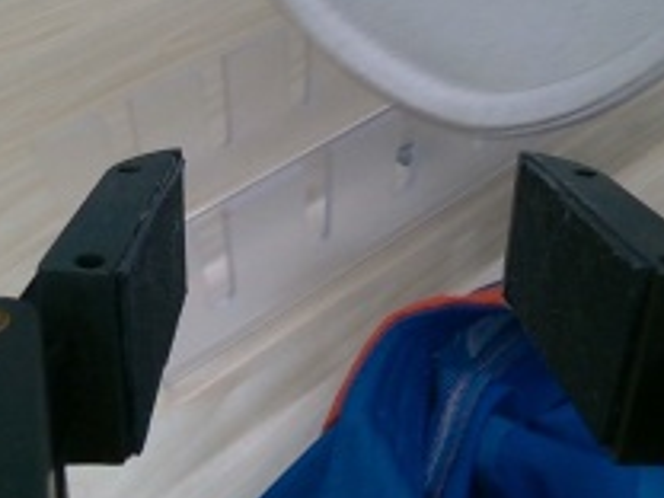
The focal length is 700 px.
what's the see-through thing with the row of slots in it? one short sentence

it's a piece of clear plastic.

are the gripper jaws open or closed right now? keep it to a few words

they're open

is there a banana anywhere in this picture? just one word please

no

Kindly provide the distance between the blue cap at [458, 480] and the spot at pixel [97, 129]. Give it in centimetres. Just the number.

15.8

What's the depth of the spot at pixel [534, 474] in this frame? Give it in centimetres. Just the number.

17.8

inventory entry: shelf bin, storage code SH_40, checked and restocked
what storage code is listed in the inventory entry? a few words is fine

SH_40

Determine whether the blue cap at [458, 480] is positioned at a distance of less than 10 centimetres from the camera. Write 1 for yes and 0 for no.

0

